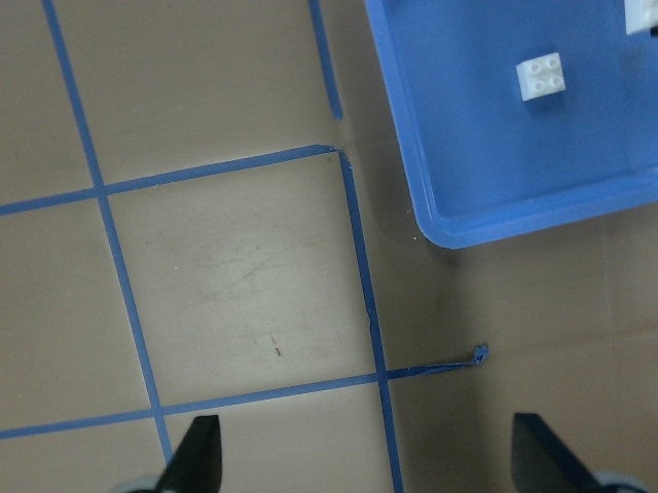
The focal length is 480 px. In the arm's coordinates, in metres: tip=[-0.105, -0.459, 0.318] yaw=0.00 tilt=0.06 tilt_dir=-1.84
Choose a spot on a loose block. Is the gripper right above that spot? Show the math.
Loose block: at (542, 77)
Where the gripper would land: (349, 254)
Gap right in the picture ≈ 0.176 m
Gap up in the picture ≈ 0.167 m
Picture right, in the arm's axes = (cos(yaw), sin(yaw)) = (cos(0.00), sin(0.00)) = (1.000, 0.000)
Picture up, in the arm's axes = (-sin(yaw), cos(yaw)) = (0.000, 1.000)
Move = gap right · picture right + gap up · picture up = 0.176 · (1.000, 0.000) + 0.167 · (0.000, 1.000) = (0.176, 0.167) m
New position = tip + move = (-0.105, -0.459) + (0.176, 0.167) = (0.071, -0.292) m
Length of the move = √(0.176² + 0.167²) = 0.243 m
Lined up (within 0.02 m)? 0.243 ≥ 0.02, so no
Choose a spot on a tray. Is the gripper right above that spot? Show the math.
Tray: at (494, 185)
Where the gripper would land: (349, 254)
Gap right in the picture ≈ 0.141 m
Gap up in the picture ≈ 0.068 m
Picture right, in the arm's axes = (cos(yaw), sin(yaw)) = (cos(0.00), sin(0.00)) = (1.000, 0.000)
Picture up, in the arm's axes = (-sin(yaw), cos(yaw)) = (0.000, 1.000)
Move = gap right · picture right + gap up · picture up = 0.141 · (1.000, 0.000) + 0.068 · (0.000, 1.000) = (0.141, 0.068) m
New position = tip + move = (-0.105, -0.459) + (0.141, 0.068) = (0.036, -0.391) m
Length of the move = √(0.141² + 0.068²) = 0.157 m
Lined up (within 0.02 m)? 0.157 ≥ 0.02, so no
